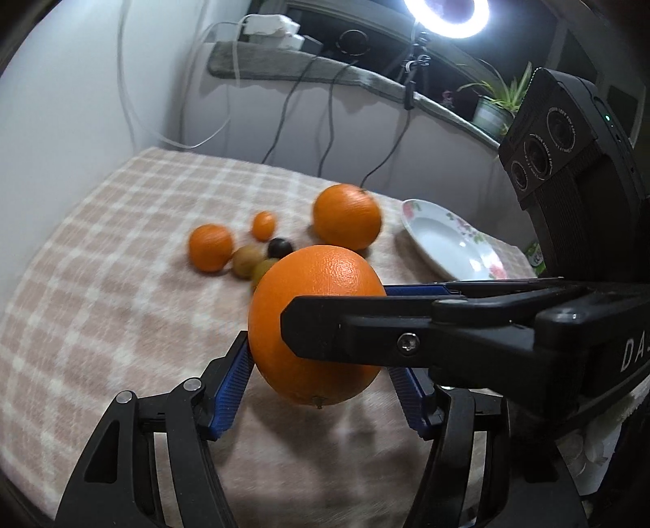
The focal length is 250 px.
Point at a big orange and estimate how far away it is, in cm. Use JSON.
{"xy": [346, 215], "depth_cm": 22.2}
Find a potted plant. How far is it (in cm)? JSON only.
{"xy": [497, 109], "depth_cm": 44.3}
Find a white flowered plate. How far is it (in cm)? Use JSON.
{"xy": [459, 252], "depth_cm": 32.7}
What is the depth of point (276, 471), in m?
0.10
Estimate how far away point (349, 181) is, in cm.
56.5
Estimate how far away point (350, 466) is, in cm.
11.2
